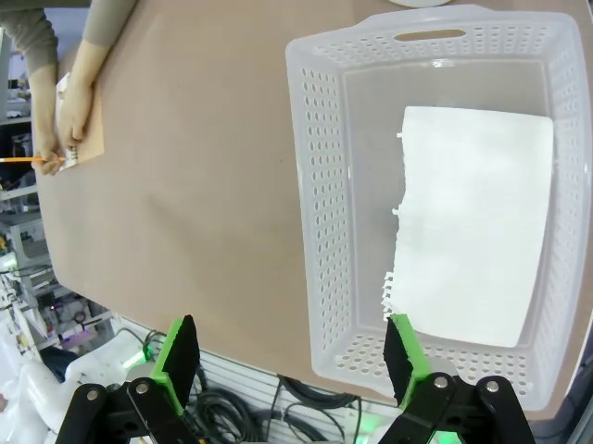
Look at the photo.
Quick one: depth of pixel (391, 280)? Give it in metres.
about 0.313 m
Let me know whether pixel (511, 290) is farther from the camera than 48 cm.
no
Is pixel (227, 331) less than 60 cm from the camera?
yes
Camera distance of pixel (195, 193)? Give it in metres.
about 0.423 m
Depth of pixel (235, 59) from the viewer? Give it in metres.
about 0.343 m
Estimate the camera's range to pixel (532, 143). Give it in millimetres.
about 219 mm
